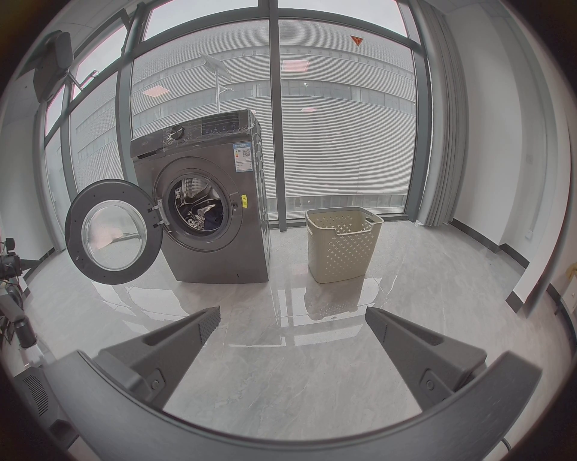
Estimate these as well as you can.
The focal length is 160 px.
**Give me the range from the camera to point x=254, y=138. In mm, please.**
557 mm

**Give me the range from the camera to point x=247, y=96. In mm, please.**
1009 mm

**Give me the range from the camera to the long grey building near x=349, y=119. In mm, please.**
1133 mm

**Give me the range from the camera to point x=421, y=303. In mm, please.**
623 mm

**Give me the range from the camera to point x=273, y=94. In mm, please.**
905 mm

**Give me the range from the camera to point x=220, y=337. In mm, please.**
555 mm

